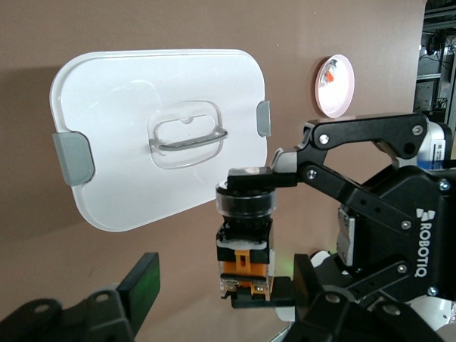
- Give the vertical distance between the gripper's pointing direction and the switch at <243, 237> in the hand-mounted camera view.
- 2.2 cm up
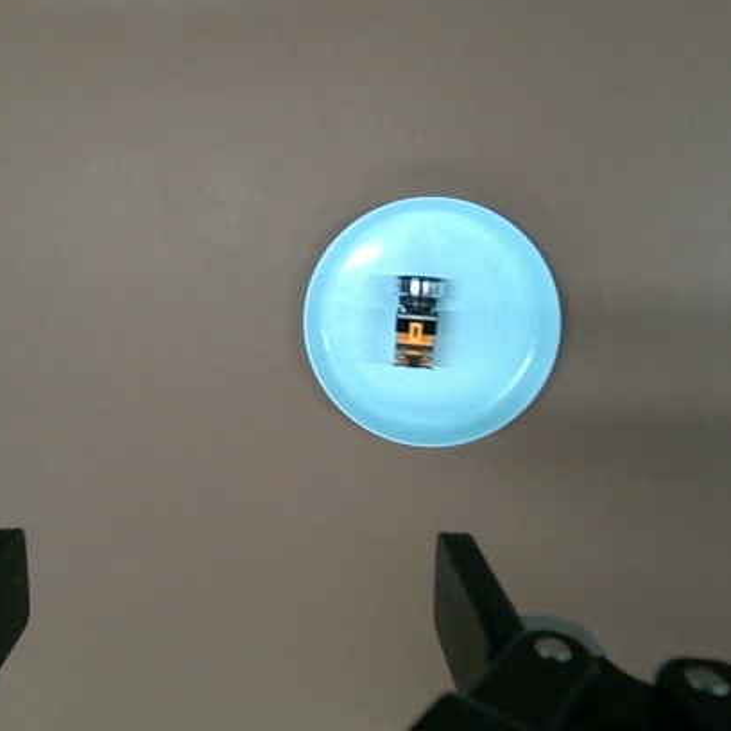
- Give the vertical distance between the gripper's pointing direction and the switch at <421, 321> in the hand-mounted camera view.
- 2.3 cm up
